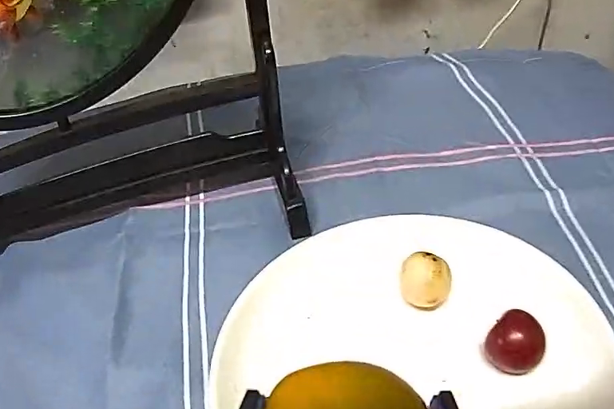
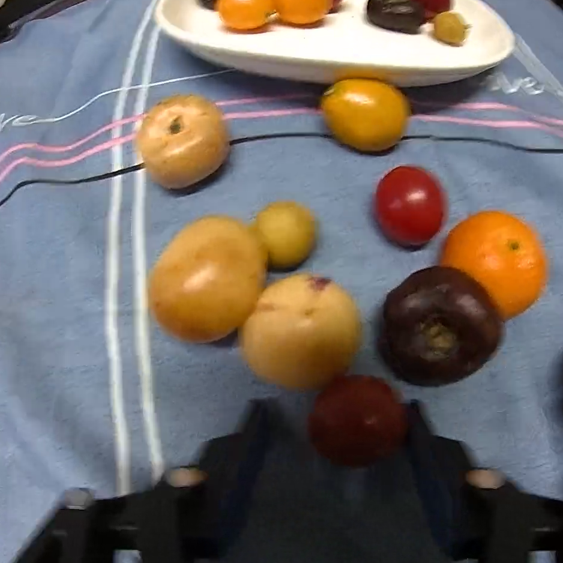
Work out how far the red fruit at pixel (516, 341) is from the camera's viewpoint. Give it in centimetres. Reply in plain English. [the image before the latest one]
About 28.7 centimetres.
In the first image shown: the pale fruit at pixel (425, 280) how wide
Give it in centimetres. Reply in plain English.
My estimate is 3.5 centimetres.
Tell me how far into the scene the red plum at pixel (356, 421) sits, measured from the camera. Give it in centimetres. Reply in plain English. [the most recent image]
Depth: 10.7 centimetres.
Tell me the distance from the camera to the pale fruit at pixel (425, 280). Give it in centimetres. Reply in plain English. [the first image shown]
It's about 32.3 centimetres away.
